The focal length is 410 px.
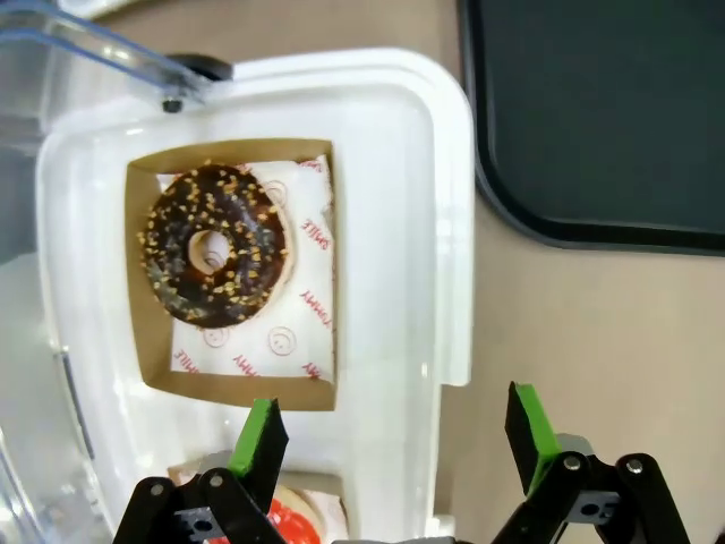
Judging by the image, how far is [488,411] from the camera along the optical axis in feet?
0.792

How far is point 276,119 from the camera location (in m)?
0.225

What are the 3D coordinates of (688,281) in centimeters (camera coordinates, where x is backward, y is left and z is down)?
(-21.0, -21.4, 0.2)

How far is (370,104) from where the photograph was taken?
0.702 feet

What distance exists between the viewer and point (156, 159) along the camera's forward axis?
0.215 m

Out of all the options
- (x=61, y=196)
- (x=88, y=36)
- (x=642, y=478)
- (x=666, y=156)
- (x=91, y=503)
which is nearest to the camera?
(x=642, y=478)

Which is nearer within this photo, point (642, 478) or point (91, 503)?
point (642, 478)

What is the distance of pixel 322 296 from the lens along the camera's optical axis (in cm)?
23.8

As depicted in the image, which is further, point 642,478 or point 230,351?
point 230,351

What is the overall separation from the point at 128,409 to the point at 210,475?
0.242m

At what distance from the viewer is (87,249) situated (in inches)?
10.22

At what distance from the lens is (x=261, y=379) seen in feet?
0.809

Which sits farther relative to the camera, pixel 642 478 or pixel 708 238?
pixel 708 238

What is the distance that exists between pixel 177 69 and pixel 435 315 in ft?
0.587

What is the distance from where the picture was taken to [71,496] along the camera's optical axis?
0.829 ft

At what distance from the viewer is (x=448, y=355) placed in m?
0.214

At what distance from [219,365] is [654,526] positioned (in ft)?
0.811

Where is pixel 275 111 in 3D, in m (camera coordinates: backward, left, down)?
(-0.223, 0.050, -0.097)

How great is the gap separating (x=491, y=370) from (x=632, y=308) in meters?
0.100

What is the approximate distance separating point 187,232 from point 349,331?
0.109m

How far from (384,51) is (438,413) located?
7.96 inches

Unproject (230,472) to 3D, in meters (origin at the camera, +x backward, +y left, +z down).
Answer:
(-0.095, 0.034, 0.050)

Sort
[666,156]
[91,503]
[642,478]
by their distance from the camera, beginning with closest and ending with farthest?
[642,478] < [666,156] < [91,503]
